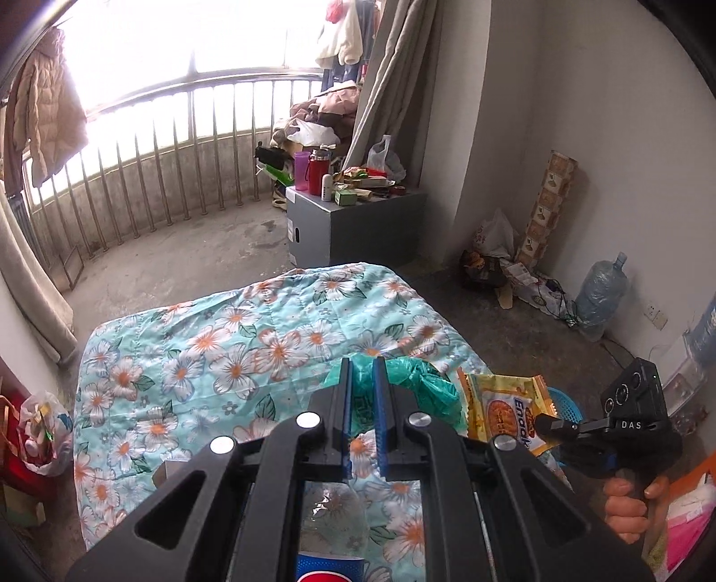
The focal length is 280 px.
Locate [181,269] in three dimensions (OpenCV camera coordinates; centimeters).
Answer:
(-99.1, -17.3, 130.7)

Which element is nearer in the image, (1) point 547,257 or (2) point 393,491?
(2) point 393,491

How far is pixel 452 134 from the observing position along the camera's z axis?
1099mm

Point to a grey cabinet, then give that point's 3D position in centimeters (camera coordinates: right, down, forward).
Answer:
[358,228], at (-0.2, -28.5, 106.6)

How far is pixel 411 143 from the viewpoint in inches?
50.54

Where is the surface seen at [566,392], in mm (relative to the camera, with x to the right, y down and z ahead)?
(882, 390, 874)

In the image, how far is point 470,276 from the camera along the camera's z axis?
130.5 cm

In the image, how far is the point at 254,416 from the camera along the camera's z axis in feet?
0.897

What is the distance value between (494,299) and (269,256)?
122.4 centimetres

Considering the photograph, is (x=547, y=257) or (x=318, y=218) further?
(x=547, y=257)

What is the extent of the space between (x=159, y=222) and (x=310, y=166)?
1518 mm

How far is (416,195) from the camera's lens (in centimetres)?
119.4

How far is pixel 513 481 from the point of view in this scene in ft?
0.157

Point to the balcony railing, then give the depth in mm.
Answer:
[156,148], 1330 mm

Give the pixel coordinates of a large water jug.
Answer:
(600, 295)

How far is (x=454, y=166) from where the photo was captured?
3.830 ft

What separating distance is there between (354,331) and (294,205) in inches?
36.75

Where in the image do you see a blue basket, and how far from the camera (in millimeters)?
(567, 408), 609 millimeters

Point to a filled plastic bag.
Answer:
[40,430]

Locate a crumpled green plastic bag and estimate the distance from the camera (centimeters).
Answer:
[423,386], 11.9 centimeters

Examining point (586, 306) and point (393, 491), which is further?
point (586, 306)

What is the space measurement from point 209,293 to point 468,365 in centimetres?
120.4

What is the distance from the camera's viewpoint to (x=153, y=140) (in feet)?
4.196
